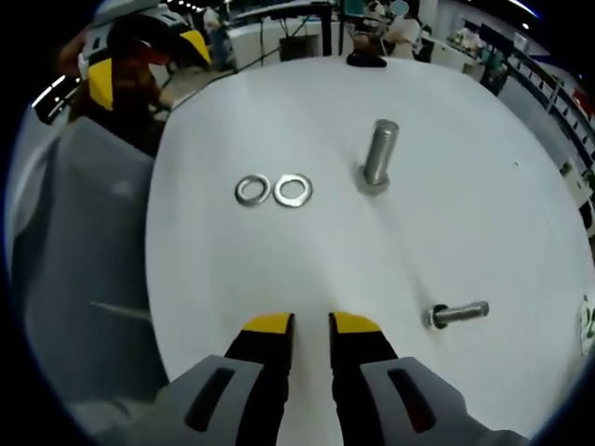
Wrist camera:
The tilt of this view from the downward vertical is 28°.
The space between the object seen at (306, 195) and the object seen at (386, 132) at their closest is 0.044 m.
